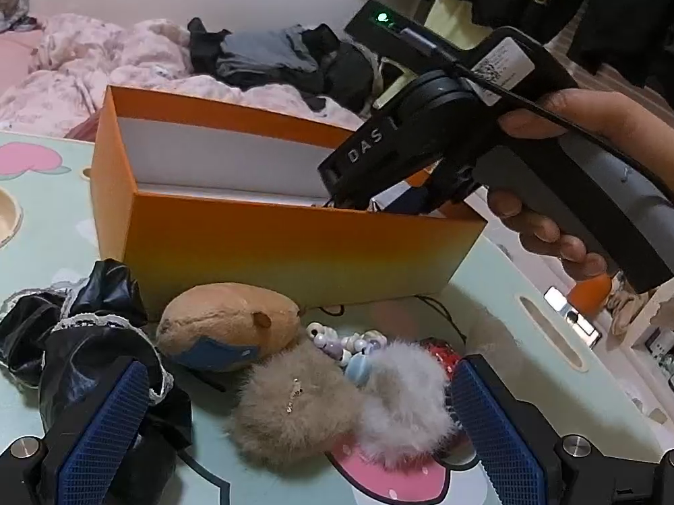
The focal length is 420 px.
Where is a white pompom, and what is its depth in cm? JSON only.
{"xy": [405, 411], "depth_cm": 14.4}
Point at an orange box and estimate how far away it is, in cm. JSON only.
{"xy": [300, 253], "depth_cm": 17.8}
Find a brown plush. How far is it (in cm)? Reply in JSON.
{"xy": [226, 320], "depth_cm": 12.8}
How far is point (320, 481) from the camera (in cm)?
13.2
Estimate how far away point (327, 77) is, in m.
1.08
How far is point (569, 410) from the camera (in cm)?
22.1
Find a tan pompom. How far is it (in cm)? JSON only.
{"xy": [290, 411], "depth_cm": 12.5}
